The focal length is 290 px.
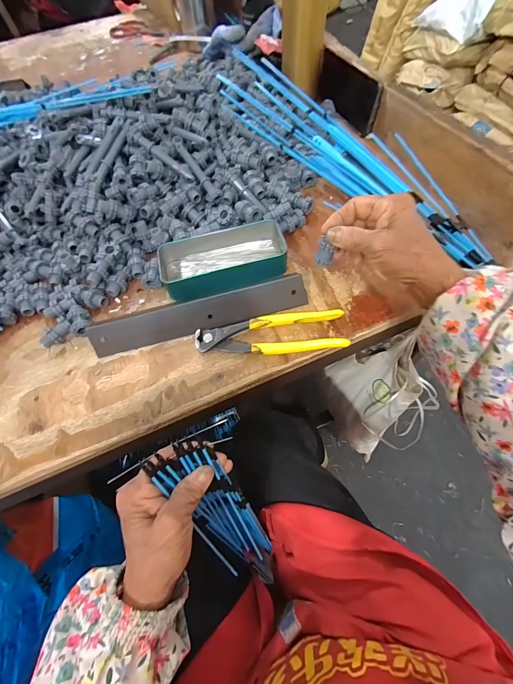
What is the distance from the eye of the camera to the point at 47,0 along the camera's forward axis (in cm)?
138.0

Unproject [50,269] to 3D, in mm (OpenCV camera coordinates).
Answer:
(-270, -95, 386)

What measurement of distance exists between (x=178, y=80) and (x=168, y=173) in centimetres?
18.4

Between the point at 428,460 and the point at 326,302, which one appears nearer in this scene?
the point at 326,302

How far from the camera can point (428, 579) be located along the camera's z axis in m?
0.343

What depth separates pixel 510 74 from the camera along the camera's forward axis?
1.344 m

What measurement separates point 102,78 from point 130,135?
51.1 centimetres

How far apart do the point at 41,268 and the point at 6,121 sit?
0.311 meters

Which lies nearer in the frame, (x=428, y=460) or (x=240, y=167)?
(x=240, y=167)

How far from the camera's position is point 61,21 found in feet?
4.701

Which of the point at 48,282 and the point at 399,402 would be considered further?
the point at 399,402

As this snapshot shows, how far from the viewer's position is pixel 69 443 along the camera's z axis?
29.7 cm

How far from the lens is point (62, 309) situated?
354mm

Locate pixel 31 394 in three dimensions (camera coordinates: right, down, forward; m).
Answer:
(-0.250, 0.058, 0.326)

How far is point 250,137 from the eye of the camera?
1.453ft

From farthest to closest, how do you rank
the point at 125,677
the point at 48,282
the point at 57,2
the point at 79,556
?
the point at 57,2
the point at 79,556
the point at 48,282
the point at 125,677

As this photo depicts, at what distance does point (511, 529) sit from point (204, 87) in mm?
672

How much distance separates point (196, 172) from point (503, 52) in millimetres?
1856

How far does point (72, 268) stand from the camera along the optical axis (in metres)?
0.379

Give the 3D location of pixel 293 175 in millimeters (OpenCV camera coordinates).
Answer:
(55, -244, 433)

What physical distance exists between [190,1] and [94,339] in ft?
2.679

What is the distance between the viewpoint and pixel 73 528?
0.562 m

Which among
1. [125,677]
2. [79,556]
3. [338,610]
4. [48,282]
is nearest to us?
[125,677]
